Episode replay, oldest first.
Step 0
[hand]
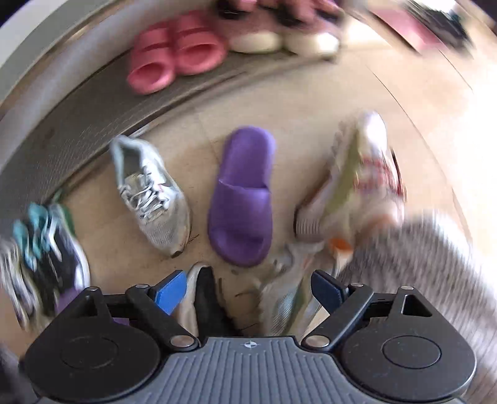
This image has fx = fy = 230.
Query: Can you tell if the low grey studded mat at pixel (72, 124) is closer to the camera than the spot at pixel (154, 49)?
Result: no
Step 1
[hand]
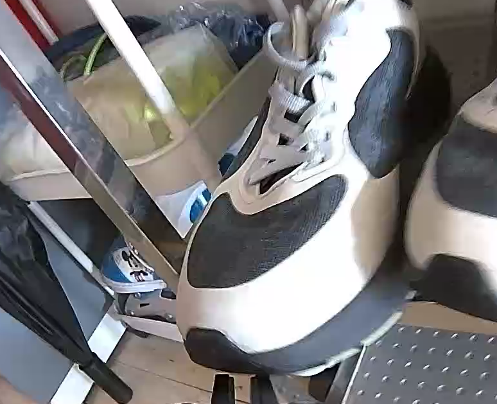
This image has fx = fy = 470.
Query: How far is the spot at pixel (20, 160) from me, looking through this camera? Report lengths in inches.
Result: 17.2 inches
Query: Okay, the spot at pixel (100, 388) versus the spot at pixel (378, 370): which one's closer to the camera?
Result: the spot at pixel (378, 370)
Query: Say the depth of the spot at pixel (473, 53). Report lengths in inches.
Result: 10.5 inches
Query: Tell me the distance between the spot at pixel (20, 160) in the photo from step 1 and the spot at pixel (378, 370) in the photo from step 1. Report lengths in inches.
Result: 16.1 inches
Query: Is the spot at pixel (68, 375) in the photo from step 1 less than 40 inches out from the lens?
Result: yes
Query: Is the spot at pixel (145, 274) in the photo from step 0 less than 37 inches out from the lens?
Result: yes
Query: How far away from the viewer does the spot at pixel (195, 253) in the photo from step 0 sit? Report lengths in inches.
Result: 15.5 inches
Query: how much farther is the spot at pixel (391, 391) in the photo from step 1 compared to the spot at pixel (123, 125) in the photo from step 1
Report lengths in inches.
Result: 2.6 inches
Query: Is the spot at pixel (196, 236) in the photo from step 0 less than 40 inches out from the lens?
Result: yes
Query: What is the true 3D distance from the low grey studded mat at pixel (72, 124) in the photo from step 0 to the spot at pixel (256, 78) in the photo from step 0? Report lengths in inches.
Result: 17.7 inches
